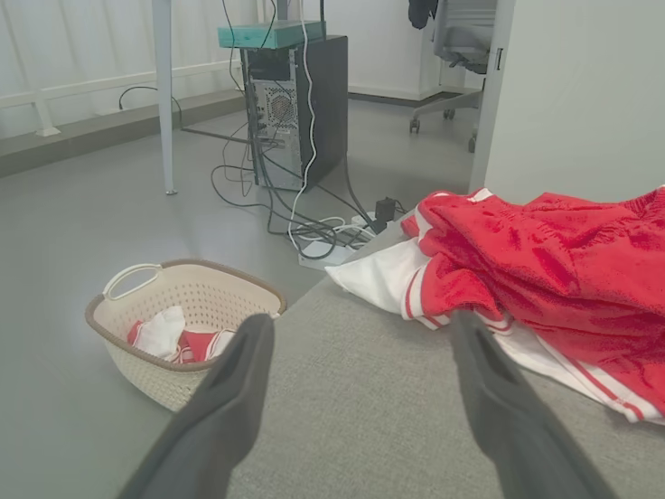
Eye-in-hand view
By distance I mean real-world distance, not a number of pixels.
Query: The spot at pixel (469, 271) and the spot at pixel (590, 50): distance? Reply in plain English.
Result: I'd say 0.582 metres.
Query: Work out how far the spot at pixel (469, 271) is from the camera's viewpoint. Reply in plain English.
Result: It's 0.298 metres away.
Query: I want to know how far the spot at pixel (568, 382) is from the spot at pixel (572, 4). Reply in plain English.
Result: Around 0.651 metres.
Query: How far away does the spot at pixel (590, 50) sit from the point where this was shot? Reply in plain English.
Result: Depth: 0.673 metres.
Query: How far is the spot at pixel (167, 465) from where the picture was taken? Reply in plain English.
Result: 0.067 metres.
